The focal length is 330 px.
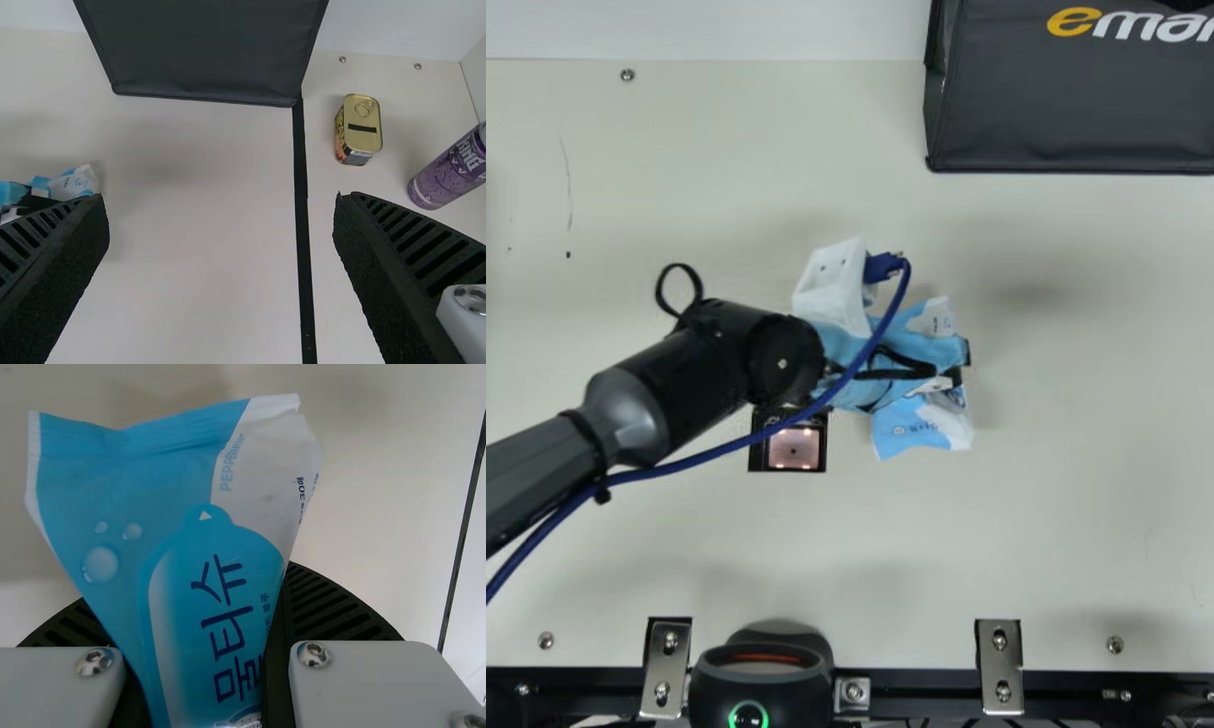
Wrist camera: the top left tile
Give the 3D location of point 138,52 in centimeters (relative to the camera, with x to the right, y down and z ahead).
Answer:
(-14.4, -17.8, 45.4)

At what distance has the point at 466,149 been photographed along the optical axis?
0.377m

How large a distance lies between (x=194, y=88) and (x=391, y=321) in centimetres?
49.1

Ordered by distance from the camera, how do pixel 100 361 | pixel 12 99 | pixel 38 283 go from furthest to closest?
pixel 12 99 → pixel 100 361 → pixel 38 283

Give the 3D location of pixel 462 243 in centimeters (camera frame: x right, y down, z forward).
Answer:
(5.3, 1.5, 7.9)

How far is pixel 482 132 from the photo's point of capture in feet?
1.178

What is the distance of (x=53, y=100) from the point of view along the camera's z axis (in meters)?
0.517

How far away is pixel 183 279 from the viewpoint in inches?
16.40

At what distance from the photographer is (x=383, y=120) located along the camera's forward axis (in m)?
0.547

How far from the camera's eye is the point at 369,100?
0.502 meters

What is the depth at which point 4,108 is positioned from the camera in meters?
0.505

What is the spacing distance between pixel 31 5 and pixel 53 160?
0.280 meters

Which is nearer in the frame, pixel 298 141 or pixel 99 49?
pixel 99 49

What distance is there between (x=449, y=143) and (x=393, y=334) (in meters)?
0.564

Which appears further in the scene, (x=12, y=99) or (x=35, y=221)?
(x=12, y=99)

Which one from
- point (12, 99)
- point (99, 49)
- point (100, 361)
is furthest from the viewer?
point (12, 99)

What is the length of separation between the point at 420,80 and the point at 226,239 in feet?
1.488

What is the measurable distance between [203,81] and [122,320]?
1.135 feet

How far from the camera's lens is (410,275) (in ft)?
0.245

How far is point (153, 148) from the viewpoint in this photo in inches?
19.39

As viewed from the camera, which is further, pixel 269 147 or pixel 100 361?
pixel 269 147

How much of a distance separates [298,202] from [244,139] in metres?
0.127

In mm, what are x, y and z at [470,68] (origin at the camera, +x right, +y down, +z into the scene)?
(412, -205, 591)
